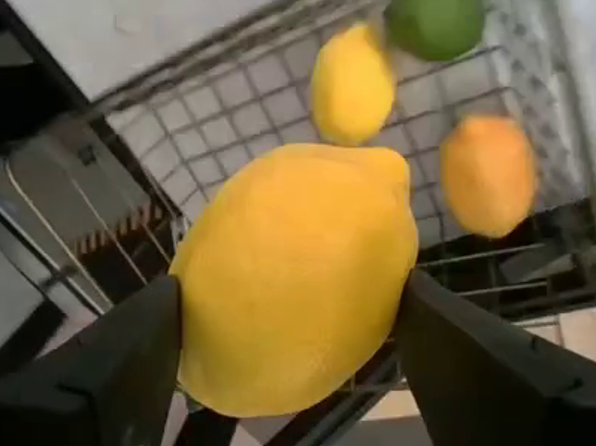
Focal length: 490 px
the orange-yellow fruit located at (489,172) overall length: 74 millimeters.
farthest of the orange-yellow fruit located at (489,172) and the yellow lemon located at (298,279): The orange-yellow fruit.
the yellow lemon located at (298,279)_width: 48 millimeters.
